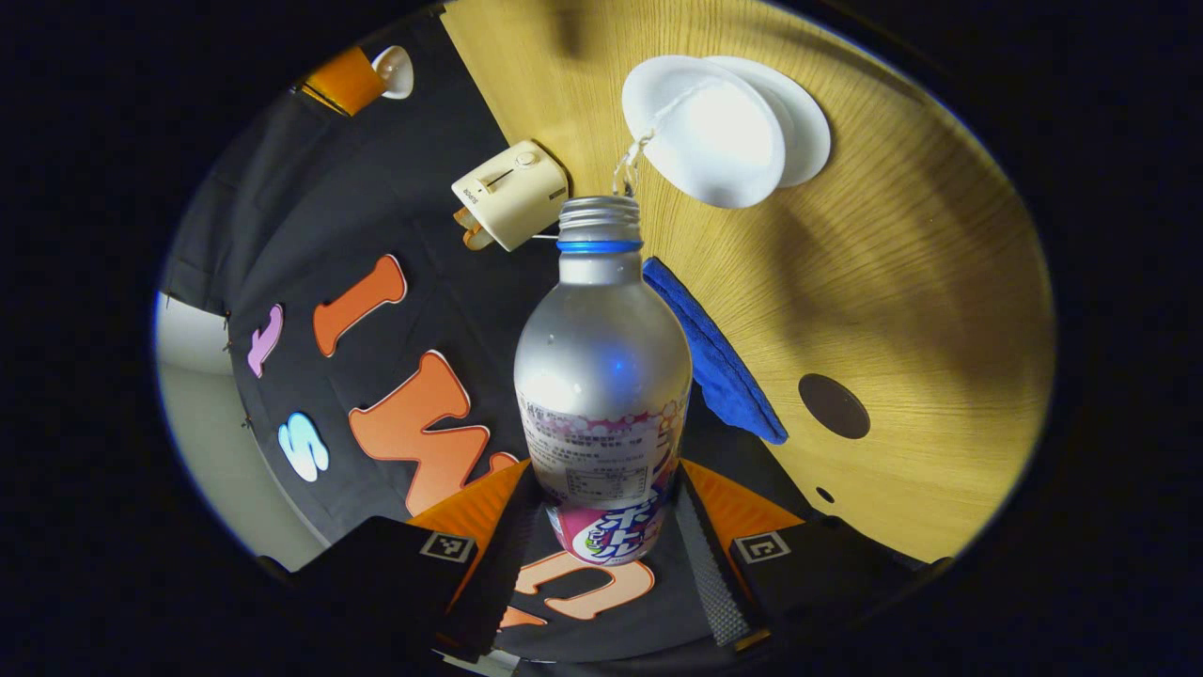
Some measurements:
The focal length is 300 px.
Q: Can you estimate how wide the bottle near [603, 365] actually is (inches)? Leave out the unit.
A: 2.3
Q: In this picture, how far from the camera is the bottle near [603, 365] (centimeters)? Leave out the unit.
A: 8.4
